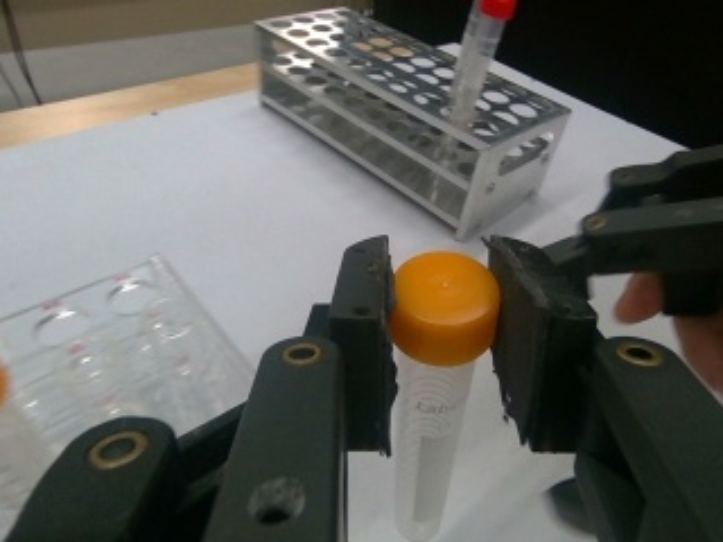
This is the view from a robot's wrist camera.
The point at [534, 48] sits 43.6 inches from the camera.
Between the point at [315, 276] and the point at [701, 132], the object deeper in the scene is the point at [701, 132].
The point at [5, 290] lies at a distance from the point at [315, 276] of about 6.6 inches.
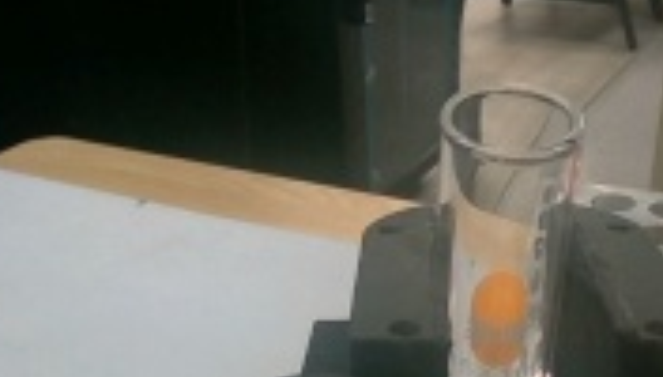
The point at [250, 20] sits 58.6 inches from the camera.
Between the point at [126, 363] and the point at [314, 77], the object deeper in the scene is the point at [314, 77].
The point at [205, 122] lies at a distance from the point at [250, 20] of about 7.6 inches.
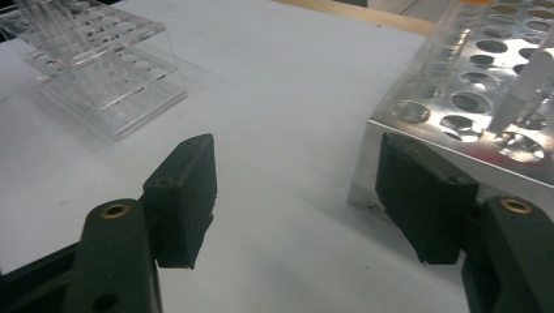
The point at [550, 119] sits 5.3 inches from the camera.
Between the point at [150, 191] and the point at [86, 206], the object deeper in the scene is the point at [86, 206].
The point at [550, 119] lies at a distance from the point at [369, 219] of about 4.1 inches.
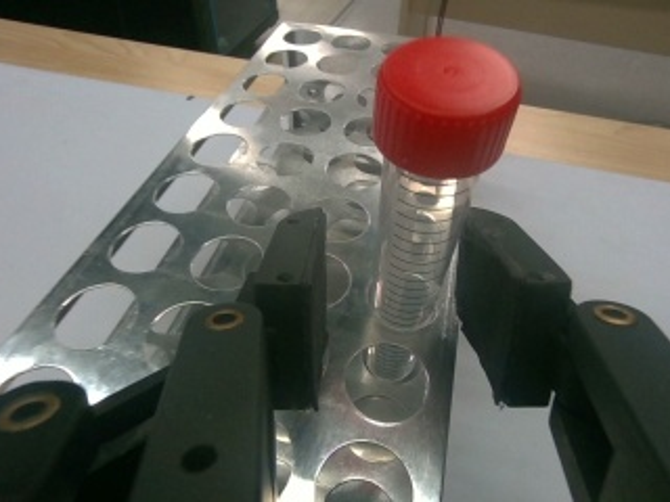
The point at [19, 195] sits 9.9 inches from the camera.
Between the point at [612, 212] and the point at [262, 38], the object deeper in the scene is the point at [262, 38].
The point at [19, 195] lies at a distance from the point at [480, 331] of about 10.2 inches.
